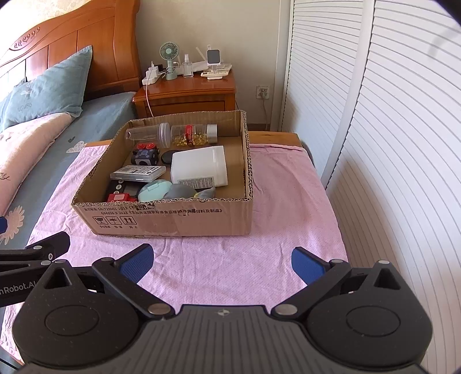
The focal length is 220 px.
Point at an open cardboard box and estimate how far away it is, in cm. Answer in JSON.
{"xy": [173, 219], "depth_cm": 26.5}
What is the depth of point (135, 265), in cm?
10.4
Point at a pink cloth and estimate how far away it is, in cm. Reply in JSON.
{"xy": [288, 201], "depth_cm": 33.9}
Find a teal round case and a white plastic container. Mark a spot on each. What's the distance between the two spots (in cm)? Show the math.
Teal round case: at (153, 189), depth ≈ 31.3 cm
White plastic container: at (199, 168), depth ≈ 31.1 cm
Difference across the image ≈ 7.7 cm
Depth difference = 31.3 - 31.1 = 0.2 cm
Straight-line distance = sqrt(difference across the image^2 + depth difference^2) = sqrt(7.7^2 + 0.2^2) = 7.7 cm
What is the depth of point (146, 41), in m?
0.931
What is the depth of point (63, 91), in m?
0.734
